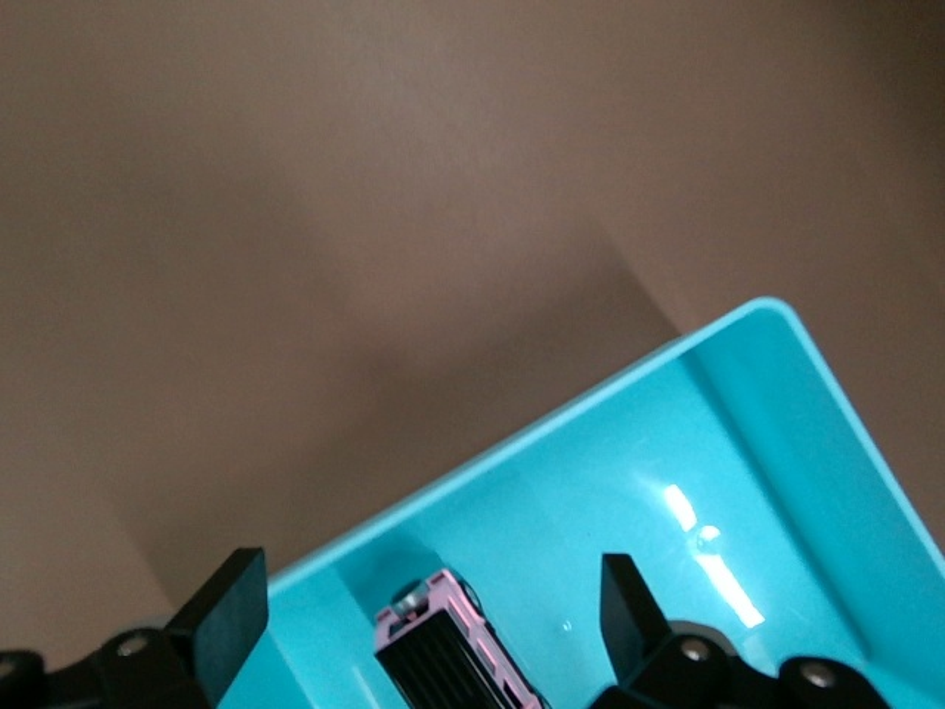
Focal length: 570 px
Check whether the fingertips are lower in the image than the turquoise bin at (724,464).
yes
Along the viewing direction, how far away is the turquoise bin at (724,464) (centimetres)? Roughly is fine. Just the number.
33
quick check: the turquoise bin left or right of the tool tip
right
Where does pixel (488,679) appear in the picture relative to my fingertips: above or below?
below
